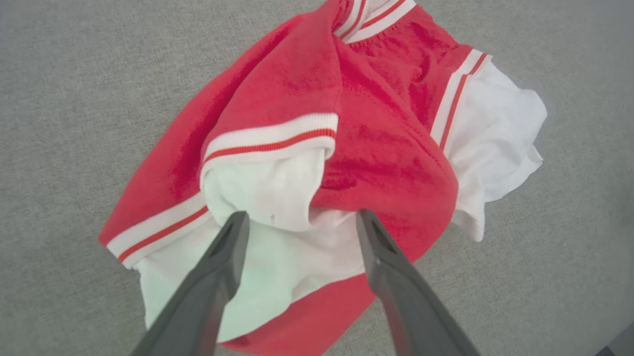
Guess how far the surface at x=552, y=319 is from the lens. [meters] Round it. I'd say 0.21 meters.
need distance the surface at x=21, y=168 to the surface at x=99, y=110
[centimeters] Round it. Straight line: 6 centimeters.
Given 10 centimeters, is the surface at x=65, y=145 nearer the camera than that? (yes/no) no
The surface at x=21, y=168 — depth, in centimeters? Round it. The depth is 15 centimeters.
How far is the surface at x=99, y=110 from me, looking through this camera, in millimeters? Roughly 172 millimeters from the viewpoint.
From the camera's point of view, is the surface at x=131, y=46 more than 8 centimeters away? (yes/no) yes
